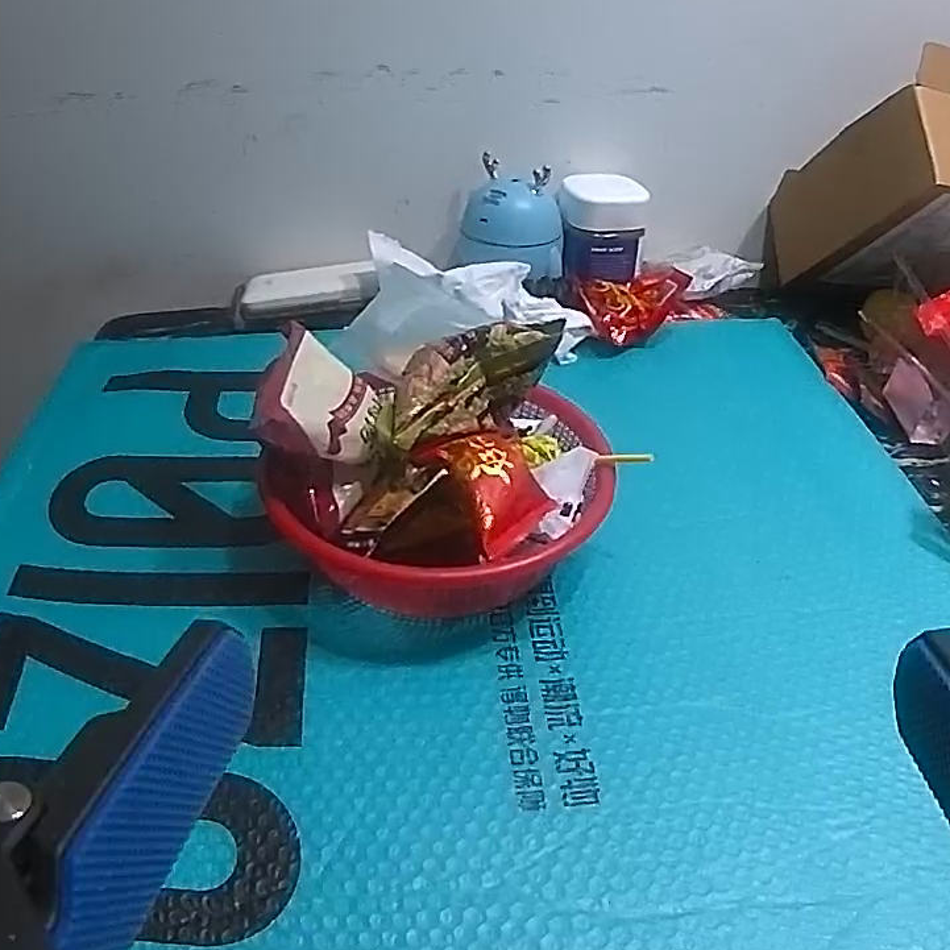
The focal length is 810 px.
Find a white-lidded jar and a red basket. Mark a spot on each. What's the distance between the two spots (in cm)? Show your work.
White-lidded jar: pixel (604, 208), depth ≈ 64.0 cm
Red basket: pixel (398, 589), depth ≈ 34.6 cm
Offset in the image plane ≈ 26.0 cm
Depth offset = 64.0 - 34.6 = 29.4 cm
Distance = √(offset in the image plane² + depth offset²) = √(26.0² + 29.4²) = 39.2 cm
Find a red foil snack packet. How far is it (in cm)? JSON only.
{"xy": [625, 310], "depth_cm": 61.8}
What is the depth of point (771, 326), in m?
0.665
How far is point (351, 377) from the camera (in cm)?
38.1
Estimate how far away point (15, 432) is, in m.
0.676
